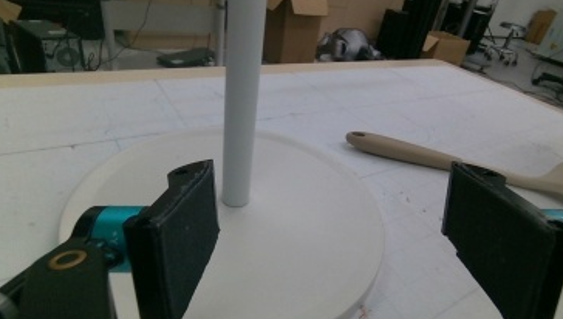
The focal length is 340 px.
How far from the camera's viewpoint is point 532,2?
13.230 feet

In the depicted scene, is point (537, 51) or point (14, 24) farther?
point (537, 51)

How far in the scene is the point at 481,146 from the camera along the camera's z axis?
1.283 ft

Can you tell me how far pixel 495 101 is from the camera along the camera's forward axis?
54.1 cm

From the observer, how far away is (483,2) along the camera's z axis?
11.982 feet

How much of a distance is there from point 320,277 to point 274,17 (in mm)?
2476

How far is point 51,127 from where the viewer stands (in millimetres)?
309

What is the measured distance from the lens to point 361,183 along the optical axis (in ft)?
0.899

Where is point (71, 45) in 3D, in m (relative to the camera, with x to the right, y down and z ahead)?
(-0.896, -0.487, 1.488)

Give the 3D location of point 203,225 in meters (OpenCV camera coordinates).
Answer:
(-0.021, 0.018, 0.093)

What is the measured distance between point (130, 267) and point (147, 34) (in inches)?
109.53

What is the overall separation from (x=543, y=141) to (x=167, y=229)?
51.8 centimetres

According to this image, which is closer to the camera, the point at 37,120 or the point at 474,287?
the point at 474,287

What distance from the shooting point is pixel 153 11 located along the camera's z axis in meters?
1.866

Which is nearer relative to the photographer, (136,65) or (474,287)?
(474,287)

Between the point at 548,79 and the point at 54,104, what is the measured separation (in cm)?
422.9

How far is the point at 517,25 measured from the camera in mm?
4057

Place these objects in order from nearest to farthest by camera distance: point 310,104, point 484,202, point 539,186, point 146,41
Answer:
point 484,202
point 539,186
point 310,104
point 146,41

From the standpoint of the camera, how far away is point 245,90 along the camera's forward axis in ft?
0.616

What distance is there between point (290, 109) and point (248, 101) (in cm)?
21.7

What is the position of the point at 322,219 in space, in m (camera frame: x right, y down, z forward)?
(0.029, 0.042, 0.233)

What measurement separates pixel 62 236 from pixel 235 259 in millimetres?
101

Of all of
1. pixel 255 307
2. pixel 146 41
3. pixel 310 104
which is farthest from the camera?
pixel 146 41
